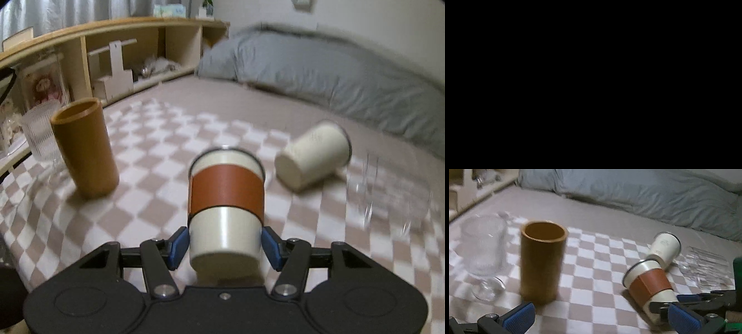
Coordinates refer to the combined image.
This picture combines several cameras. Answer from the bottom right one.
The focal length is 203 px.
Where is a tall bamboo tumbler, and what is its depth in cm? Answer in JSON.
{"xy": [543, 264], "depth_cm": 27.7}
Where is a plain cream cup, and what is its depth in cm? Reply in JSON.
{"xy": [664, 248], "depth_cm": 47.9}
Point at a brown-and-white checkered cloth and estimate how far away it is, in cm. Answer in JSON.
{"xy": [590, 318], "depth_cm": 31.9}
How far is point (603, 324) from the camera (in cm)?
31.3
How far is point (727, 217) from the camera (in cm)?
120.6
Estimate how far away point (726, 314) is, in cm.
19.5
